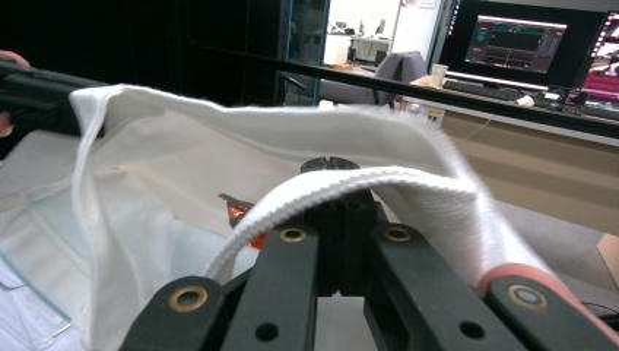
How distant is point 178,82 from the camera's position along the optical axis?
1.51 m

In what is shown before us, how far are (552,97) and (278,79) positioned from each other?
130.0cm

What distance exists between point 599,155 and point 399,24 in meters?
3.98

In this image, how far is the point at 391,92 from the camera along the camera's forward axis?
1.12 meters

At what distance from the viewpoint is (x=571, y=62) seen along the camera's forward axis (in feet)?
4.78

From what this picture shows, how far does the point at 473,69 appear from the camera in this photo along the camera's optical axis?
1.59 meters

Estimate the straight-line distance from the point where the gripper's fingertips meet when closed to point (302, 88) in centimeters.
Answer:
167.7

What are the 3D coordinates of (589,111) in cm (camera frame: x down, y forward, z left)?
(-27.5, 137.0, -121.9)

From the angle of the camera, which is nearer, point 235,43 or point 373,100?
point 235,43

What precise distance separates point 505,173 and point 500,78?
20.56 inches

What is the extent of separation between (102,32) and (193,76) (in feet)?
1.34

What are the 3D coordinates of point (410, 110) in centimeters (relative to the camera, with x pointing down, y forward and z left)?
(-29.8, 146.2, -47.2)

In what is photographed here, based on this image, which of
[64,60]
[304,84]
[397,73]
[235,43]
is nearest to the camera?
[64,60]

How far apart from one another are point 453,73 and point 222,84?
1.17 meters

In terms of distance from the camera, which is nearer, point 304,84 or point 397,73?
point 304,84

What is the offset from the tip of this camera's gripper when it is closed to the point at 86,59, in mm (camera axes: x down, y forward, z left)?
(-447, 1087, 853)

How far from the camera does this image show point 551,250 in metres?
1.75

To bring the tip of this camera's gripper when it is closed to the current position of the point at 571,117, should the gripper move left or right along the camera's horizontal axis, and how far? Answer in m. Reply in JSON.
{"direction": "right", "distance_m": 0.773}

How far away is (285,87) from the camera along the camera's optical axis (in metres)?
1.64

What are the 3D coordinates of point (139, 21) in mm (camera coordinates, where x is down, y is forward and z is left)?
(-641, 1314, 706)

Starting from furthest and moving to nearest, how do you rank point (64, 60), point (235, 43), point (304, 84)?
point (304, 84) > point (235, 43) > point (64, 60)

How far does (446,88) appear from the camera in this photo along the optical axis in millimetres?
1565

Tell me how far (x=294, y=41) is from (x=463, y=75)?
0.90 m

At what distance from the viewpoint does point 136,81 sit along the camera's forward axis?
1393 millimetres

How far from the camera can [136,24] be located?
1.31 m

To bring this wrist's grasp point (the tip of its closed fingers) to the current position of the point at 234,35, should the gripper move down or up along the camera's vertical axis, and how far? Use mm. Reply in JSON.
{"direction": "up", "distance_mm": 613}

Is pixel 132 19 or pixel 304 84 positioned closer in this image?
pixel 132 19
